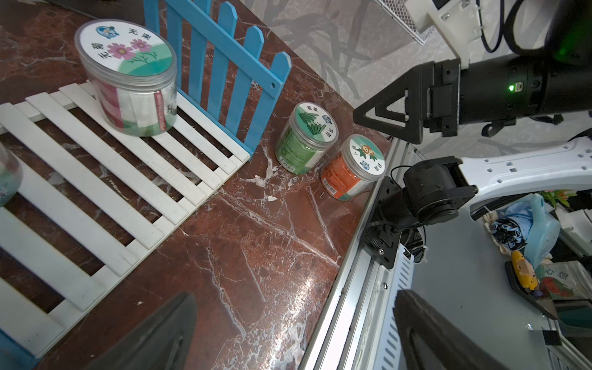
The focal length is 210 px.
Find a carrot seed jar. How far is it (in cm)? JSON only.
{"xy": [354, 168], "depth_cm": 33.3}
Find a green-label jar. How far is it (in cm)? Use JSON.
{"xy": [309, 135], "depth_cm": 31.2}
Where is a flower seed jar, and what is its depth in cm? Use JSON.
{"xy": [128, 59], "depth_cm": 20.9}
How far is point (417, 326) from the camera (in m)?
0.079
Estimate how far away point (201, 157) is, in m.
0.307
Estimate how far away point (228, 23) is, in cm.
22.6
